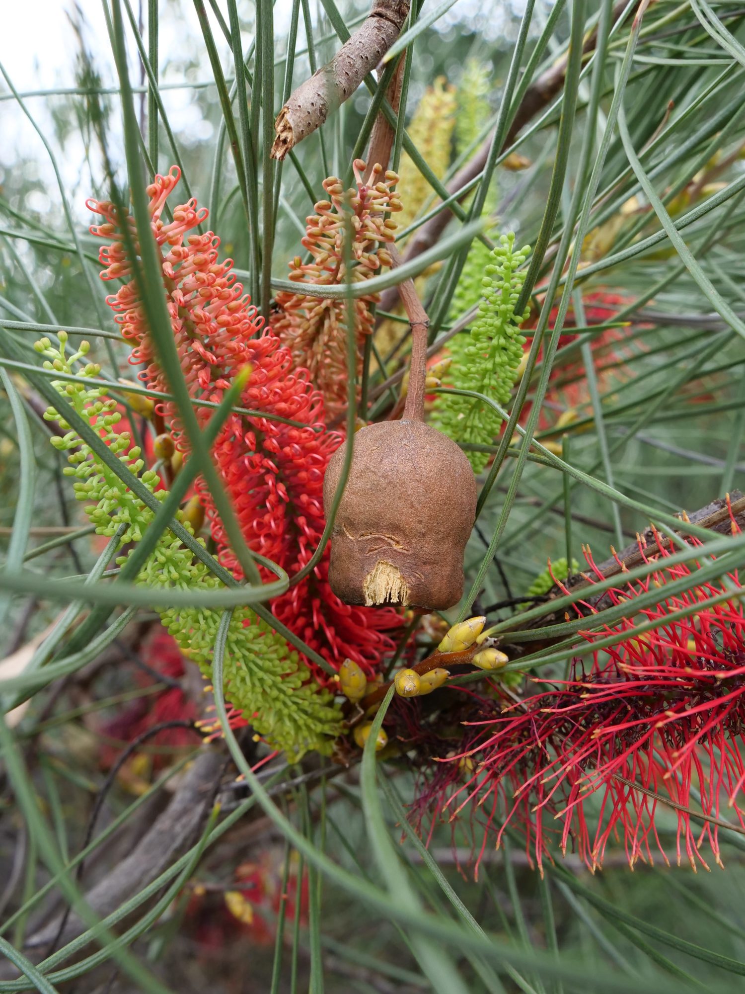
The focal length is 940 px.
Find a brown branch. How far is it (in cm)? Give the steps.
Pixel: (151, 847)
Edges: (37, 946), (222, 755)
Apparent span = √((222 − 37)² + (946 − 755)²) = 266 px
Physical span ≈ 8.3 cm
Depth = focal length × physical span / apparent span = 940 × 8.3 / 266 = 29.3 cm
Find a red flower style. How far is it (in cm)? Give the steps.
Pixel: (243, 441)
Edges: (148, 187), (366, 668)
Apparent span = √((366 − 148)² + (668 − 187)²) = 528 px
Physical span ≈ 10.4 cm
Depth = focal length × physical span / apparent span = 940 × 10.4 / 528 = 18.5 cm
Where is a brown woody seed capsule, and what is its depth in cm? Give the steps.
Pixel: (401, 517)
Edges: (393, 602), (407, 419)
Apparent span = √((407 − 393)² + (602 − 419)²) = 184 px
Physical span ≈ 3.2 cm
Depth = focal length × physical span / apparent span = 940 × 3.2 / 184 = 16.3 cm
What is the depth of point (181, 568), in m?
0.17
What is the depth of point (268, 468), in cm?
18.8
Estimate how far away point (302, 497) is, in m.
0.19
